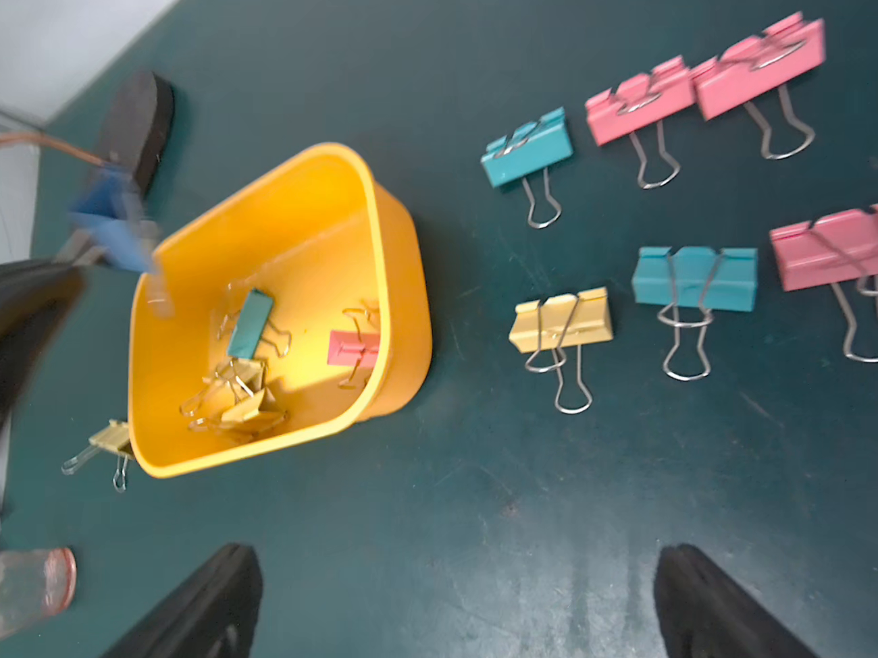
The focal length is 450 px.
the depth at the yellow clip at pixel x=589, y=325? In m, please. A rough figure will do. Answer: roughly 0.23m
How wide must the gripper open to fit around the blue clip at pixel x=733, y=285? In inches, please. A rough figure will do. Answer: roughly 1in
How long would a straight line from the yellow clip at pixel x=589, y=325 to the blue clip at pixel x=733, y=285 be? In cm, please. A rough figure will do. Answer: roughly 6cm
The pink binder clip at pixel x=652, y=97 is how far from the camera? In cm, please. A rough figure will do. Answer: roughly 24cm
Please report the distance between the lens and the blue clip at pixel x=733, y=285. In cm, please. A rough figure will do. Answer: roughly 20cm
